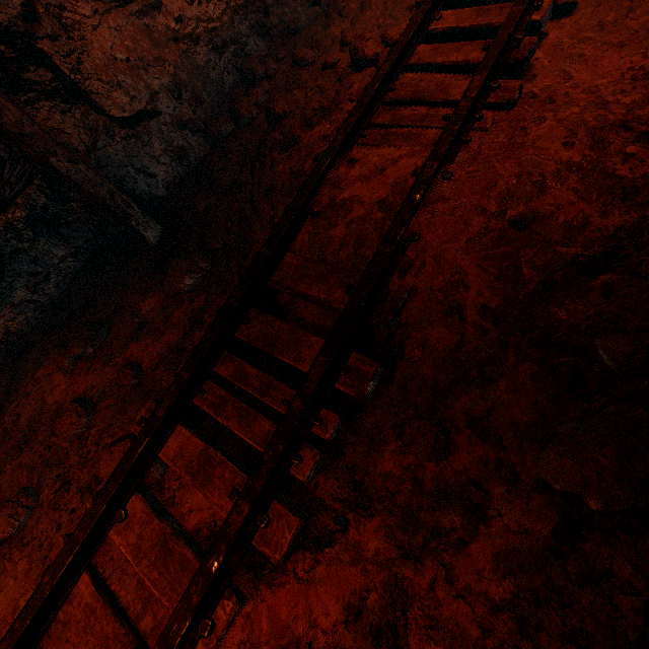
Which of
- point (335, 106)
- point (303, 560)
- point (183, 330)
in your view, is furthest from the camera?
point (335, 106)

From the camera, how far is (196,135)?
3.28m

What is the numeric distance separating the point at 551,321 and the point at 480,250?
470mm

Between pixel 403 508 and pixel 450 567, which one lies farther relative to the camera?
pixel 403 508

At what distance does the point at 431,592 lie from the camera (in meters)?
1.26

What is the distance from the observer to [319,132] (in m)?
2.52

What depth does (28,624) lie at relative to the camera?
4.96 feet

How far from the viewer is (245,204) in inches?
107

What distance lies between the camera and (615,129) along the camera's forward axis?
1.76m

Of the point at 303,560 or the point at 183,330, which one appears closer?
the point at 303,560

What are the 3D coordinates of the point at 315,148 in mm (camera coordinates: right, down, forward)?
(-65, -1328, 2449)

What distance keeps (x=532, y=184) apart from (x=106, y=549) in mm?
2941

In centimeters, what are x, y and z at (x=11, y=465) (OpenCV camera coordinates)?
(-217, 98, 225)

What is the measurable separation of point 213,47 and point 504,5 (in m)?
2.82

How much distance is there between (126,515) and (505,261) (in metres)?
2.31

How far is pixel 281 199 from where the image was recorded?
2.39m

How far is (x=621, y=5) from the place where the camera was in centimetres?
229

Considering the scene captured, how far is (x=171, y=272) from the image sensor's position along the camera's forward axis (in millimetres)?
2441

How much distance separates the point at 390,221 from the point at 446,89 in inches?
45.4

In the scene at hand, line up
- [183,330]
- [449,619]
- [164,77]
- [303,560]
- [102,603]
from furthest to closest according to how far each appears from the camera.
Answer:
[164,77] → [183,330] → [102,603] → [303,560] → [449,619]

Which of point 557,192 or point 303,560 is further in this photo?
point 557,192

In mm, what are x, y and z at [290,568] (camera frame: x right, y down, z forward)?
(-148, 1061, 1411)

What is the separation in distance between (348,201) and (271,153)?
122 centimetres
